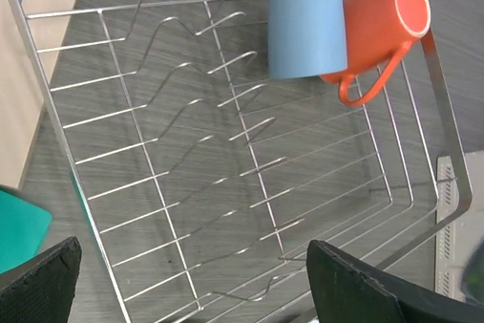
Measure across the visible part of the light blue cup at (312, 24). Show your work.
Physical size ≈ 7.0 cm
Edge pixels: (268, 24), (344, 24)
Size in pixels = 344 - 268 = 76 px
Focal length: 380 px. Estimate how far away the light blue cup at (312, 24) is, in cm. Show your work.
Distance = focal length · physical size / size in pixels = 380 · 7.0 / 76 = 35.0 cm
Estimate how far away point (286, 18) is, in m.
0.342
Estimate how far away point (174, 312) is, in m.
0.356
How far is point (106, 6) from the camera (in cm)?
35.2
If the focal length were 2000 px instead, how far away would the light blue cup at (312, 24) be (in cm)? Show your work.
Distance = focal length · physical size / size in pixels = 2000 · 7.0 / 76 = 184.2 cm
